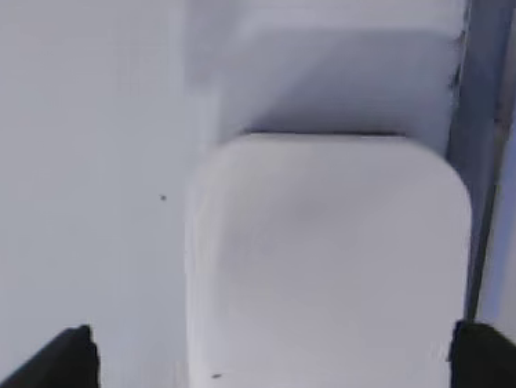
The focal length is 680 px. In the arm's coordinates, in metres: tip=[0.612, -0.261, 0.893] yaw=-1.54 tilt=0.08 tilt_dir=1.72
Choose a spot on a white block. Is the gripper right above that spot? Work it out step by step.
White block: at (326, 348)
Spot straight below the gripper: (280, 269)
Error right in the image ≈ 0.010 m
Error up in the image ≈ -0.020 m
Image right, in the arm's axes = (cos(yaw), sin(yaw)) = (cos(-1.54), sin(-1.54)) = (0.031, -1.000)
Image up, in the arm's axes = (-sin(yaw), cos(yaw)) = (1.000, 0.031)
Move = error right · image right + error up · image up = 0.010 · (0.031, -1.000) + (-0.020) · (1.000, 0.031) = (-0.020, -0.011) m
New position = tip + move = (0.612, -0.261) + (-0.020, -0.011) = (0.592, -0.272) m
Distance to move = √((-0.020)² + (-0.011)²) = 0.023 m
Lined up (within 0.02 m)? 0.023 ≥ 0.02, so no
